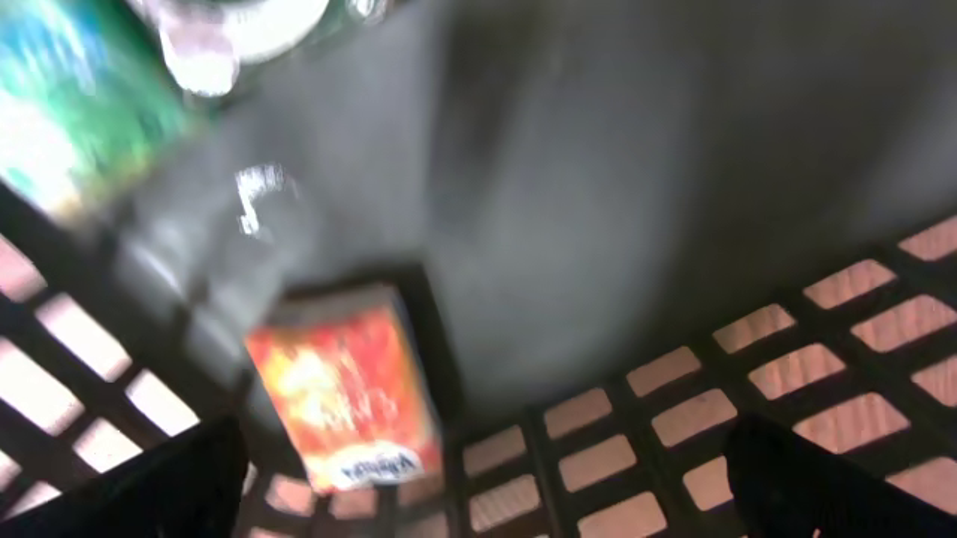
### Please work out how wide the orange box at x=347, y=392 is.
2.0in.

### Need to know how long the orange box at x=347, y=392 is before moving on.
2.9in.

